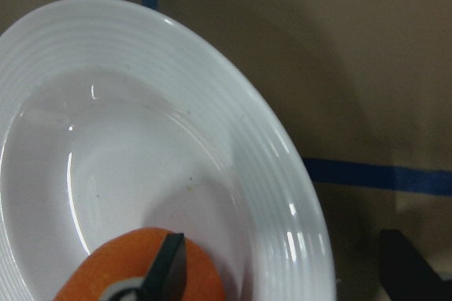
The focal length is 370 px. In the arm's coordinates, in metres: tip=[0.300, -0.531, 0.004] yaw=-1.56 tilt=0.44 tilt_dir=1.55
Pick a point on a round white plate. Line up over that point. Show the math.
Round white plate: pixel (131, 128)
Going straight down, the gripper lands at: (280, 243)
Gap right in the image ≈ -0.074 m
Gap up in the image ≈ 0.049 m
Image right, in the arm's axes = (cos(yaw), sin(yaw)) = (cos(-1.56), sin(-1.56)) = (0.011, -1.000)
Image up, in the arm's axes = (-sin(yaw), cos(yaw)) = (1.000, 0.011)
Move = gap right · image right + gap up · image up = -0.074 · (0.011, -1.000) + 0.049 · (1.000, 0.011) = (0.048, 0.075) m
Goal = tip + move = (0.300, -0.531) + (0.048, 0.075) = (0.348, -0.456) m
Length of the move = √(0.048² + 0.075²) = 0.089 m
Lined up before moving (within 0.02 m)? 0.089 ≥ 0.02, so no
